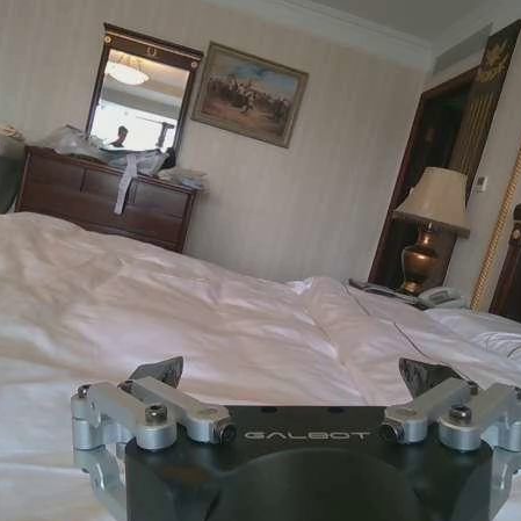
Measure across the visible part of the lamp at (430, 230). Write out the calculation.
True size ≈ 56.7 cm
Edge pixels: (427, 167), (433, 267)
Size in pixels = sqrt((433 - 427)^2 + (267 - 167)^2) = 100 px
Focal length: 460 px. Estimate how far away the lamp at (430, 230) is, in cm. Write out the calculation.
Depth = focal length * true size / size in pixels = 460 * 56.7 / 100 = 260.8 cm
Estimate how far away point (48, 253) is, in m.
1.213
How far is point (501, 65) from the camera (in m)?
2.650
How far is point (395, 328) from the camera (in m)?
1.090
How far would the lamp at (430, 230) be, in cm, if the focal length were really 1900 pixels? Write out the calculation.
Depth = focal length * true size / size in pixels = 1900 * 56.7 / 100 = 1077.3 cm
